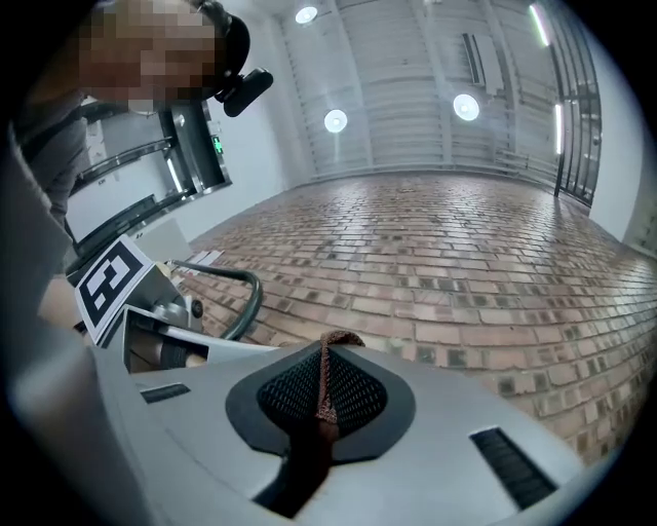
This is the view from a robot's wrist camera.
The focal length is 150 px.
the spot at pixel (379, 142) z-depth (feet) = 10.7
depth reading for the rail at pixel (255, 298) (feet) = 0.8
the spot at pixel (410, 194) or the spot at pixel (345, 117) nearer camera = spot at pixel (410, 194)
